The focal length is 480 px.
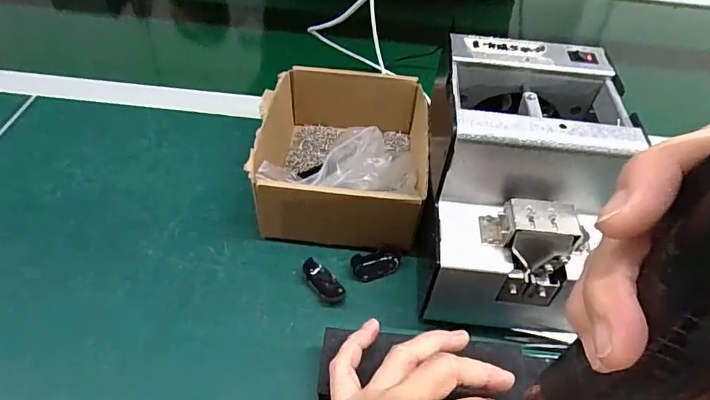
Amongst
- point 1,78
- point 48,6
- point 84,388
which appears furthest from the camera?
point 48,6

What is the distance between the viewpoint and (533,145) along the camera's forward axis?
308mm

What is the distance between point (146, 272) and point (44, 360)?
9.2 centimetres

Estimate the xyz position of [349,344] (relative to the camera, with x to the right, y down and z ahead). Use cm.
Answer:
(-0.3, 8.9, 29.5)

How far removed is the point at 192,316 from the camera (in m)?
0.374

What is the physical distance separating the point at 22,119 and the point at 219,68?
3.460ft

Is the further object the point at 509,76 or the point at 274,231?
the point at 274,231

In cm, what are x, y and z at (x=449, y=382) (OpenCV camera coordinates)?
(5.1, 9.9, 26.1)

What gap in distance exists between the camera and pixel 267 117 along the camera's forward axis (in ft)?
1.407

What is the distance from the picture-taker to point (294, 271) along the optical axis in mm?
405

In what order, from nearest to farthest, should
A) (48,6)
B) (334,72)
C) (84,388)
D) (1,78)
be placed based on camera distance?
1. (84,388)
2. (334,72)
3. (1,78)
4. (48,6)

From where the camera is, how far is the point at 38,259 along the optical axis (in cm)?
40.7

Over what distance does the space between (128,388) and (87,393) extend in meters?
0.027

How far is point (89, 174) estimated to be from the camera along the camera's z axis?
477mm

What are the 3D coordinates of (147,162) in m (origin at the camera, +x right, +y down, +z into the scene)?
(-0.214, -0.039, 0.493)

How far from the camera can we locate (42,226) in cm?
43.3

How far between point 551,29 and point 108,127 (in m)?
0.992

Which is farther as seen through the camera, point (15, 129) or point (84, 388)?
point (15, 129)

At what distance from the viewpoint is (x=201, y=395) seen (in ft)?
1.087

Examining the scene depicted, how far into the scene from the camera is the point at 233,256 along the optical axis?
0.415 meters

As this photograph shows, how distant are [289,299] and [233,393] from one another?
8.3 centimetres

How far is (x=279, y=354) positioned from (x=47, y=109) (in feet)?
1.359
